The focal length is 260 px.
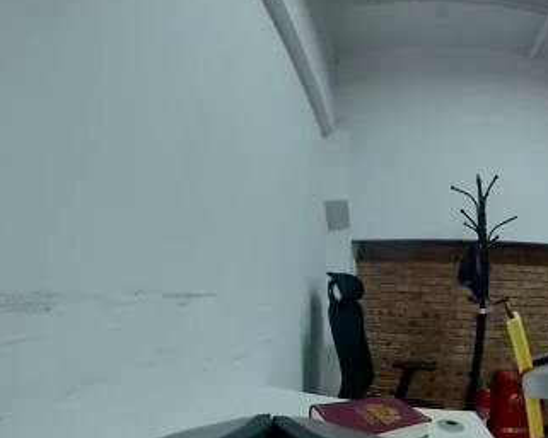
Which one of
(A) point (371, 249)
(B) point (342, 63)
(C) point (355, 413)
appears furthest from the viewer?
(B) point (342, 63)

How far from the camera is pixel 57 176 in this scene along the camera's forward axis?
0.248m

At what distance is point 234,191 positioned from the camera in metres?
0.624

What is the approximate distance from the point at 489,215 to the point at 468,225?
0.238m

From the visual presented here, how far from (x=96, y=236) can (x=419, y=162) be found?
203.5 cm

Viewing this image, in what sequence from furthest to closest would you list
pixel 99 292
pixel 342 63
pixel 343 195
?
pixel 342 63 → pixel 343 195 → pixel 99 292

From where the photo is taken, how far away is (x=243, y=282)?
61.8 centimetres

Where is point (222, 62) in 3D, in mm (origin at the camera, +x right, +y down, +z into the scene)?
(-122, -394, 623)

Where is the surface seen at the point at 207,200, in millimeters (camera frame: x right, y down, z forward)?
(-132, -40, 518)

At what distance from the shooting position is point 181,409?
35.1 cm

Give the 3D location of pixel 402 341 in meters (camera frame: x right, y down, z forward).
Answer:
(0.966, 0.866, 1.642)

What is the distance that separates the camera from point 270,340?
29.23 inches

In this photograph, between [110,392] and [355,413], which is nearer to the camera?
[110,392]

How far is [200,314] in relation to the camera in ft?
1.475

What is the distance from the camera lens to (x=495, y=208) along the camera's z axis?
1.548m

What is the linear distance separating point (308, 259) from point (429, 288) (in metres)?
1.105

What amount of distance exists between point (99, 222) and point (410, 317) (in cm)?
197.8

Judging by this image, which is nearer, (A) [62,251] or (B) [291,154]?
(A) [62,251]

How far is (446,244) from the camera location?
5.678 feet

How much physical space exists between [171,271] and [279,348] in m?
0.576

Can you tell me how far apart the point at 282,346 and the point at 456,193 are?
1652 mm

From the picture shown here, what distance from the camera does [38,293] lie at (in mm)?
205

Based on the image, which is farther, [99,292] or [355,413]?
[355,413]
